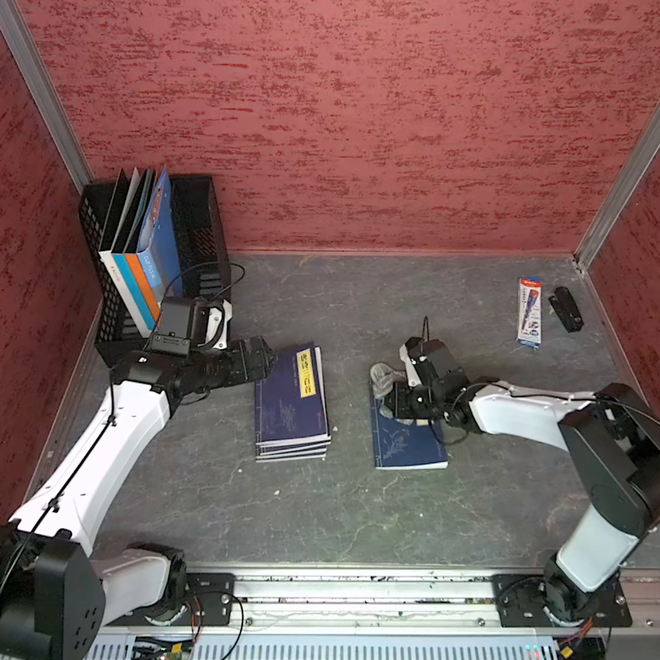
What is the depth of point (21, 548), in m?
0.428
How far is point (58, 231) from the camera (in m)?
0.974
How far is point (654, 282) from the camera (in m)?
1.019
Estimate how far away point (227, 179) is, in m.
1.086
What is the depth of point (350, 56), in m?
0.875
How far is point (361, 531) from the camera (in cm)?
82.6
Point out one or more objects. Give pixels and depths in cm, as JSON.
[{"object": "white teal upright book", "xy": [114, 253], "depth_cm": 80.3}, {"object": "white blue pen box", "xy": [529, 288], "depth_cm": 115.6}, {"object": "black mesh file basket", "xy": [206, 253], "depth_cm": 115.8}, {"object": "slotted cable duct", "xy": [385, 652], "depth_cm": 71.8}, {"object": "small black device", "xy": [562, 302], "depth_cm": 109.7}, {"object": "blue orange upright folder", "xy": [160, 247], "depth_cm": 83.6}]
